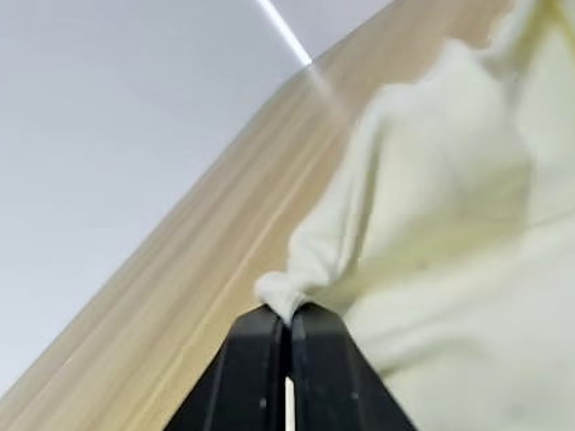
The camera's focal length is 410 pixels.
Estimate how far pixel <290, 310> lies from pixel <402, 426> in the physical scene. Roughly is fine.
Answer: 3 cm
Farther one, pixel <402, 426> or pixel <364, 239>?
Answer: pixel <364, 239>
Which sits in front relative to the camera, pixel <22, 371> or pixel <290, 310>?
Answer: pixel <290, 310>
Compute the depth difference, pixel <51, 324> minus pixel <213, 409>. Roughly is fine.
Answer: 56 cm
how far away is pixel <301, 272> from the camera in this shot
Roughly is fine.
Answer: 9 cm
